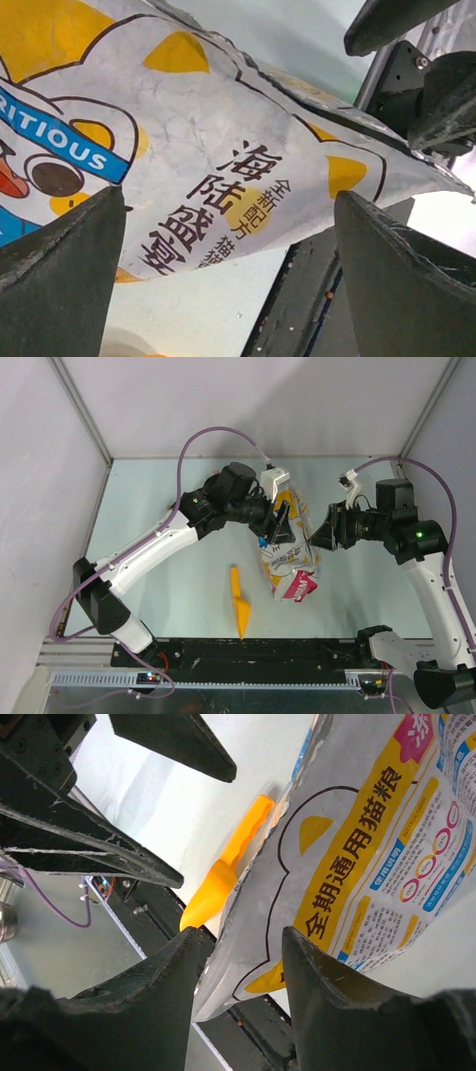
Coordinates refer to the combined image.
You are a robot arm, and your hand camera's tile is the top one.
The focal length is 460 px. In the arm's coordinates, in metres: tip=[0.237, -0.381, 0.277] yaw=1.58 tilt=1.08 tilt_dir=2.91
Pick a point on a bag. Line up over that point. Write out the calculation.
Bag: at (182, 144)
Spot straight below the gripper: (162, 203)
Error right in the image ≈ -0.001 m
Error up in the image ≈ 0.024 m
Image right, in the arm's axes = (cos(yaw), sin(yaw)) = (cos(1.58), sin(1.58)) = (-0.009, 1.000)
Image up, in the arm's axes = (-sin(yaw), cos(yaw)) = (-1.000, -0.009)
Move = error right · image right + error up · image up = -0.001 · (-0.009, 1.000) + 0.024 · (-1.000, -0.009) = (-0.024, -0.001) m
Goal = tip + move = (0.237, -0.381) + (-0.024, -0.001) = (0.213, -0.382) m
Distance to move = √((-0.024)² + (-0.001)²) = 0.024 m
Already lined up (within 0.02 m)? 0.024 ≥ 0.02, so no
